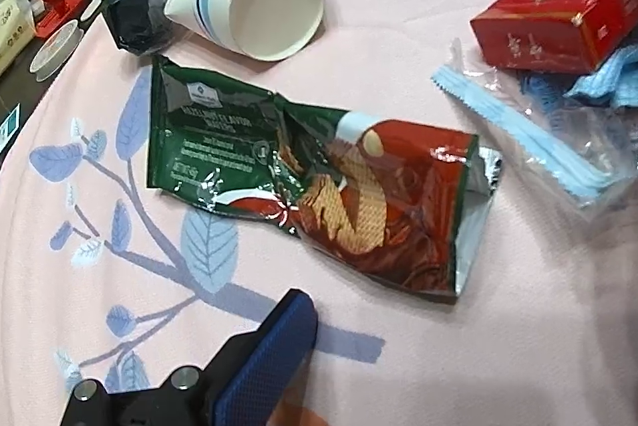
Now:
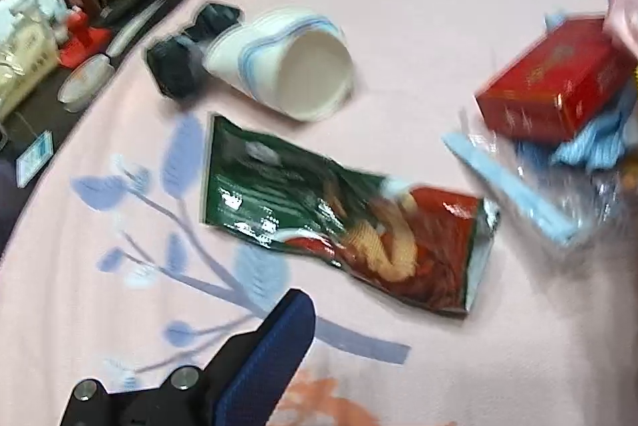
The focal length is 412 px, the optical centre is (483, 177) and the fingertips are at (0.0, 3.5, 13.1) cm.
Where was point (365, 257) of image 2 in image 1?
[323, 222]
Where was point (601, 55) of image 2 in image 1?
out of view
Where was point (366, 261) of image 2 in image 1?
[324, 227]
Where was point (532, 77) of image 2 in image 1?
out of view
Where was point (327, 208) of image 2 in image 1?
[280, 160]
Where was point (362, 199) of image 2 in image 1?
[319, 145]
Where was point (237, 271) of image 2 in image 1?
[181, 244]
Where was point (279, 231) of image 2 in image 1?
[225, 191]
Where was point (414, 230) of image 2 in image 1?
[383, 184]
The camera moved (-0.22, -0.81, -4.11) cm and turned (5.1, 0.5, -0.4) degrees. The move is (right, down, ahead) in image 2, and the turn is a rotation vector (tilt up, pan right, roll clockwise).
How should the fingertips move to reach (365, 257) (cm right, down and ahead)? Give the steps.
In image 1: (323, 222)
Lens distortion: small
Corrected for the turn = (323, 222) rotated by (-5.1, -0.5, 0.4) degrees = (316, 259)
Parallax in x = 316 − 365 = -49 px
Pixels from centre = 316 − 483 = -167 px
Depth = (focal length × move right − pixels from centre × move ahead) / parallax = (412 × (-0.22) − (-167) × (-4.11)) / (-49) = (-90.64 − 686.37) / (-49) = -777.01 / (-49) = 15.9 cm
Right of the camera ≈ -4.7 cm
Down from the camera ≈ 3.2 cm
From the fingertips = (right, down, depth) − fingertips = (-4.7, 3.2, 15.9) − (0.0, 3.5, 13.1) = (-4.7, -0.3, 2.8) cm
Would closing now pinch that exact spot? no
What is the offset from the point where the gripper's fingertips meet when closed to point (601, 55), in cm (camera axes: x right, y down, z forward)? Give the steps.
In image 1: out of view, so can't triangulate
Depth ≈ 18.7 cm
Right of the camera ≈ 5.7 cm
Down from the camera ≈ -5.9 cm
From the fingertips = (right, down, depth) − fingertips = (5.7, -5.9, 18.7) − (0.0, 3.5, 13.1) = (5.7, -9.4, 5.6) cm
Would closing now pinch that exact spot? no
